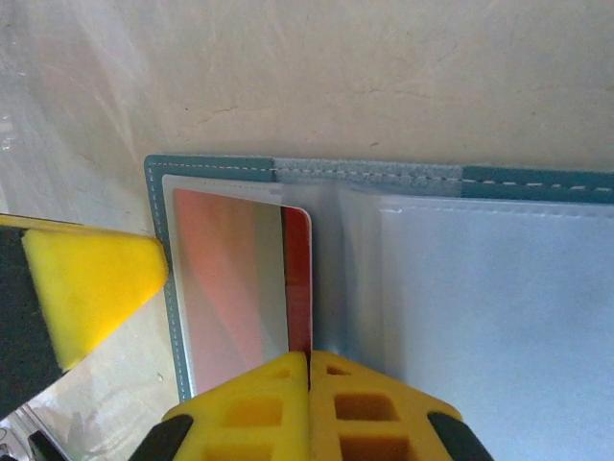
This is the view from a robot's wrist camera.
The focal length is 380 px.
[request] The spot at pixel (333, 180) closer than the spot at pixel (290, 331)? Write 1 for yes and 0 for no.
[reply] 1
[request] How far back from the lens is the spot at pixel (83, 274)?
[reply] 3.8 inches.
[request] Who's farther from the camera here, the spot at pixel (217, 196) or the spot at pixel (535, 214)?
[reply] The spot at pixel (217, 196).
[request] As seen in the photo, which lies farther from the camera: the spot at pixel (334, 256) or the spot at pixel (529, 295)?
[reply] The spot at pixel (334, 256).
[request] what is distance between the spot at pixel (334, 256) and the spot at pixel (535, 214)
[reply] 1.7 inches.
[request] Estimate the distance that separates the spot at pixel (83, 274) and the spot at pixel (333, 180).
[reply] 2.7 inches.
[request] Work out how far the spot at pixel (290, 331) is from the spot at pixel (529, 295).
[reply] 2.5 inches.
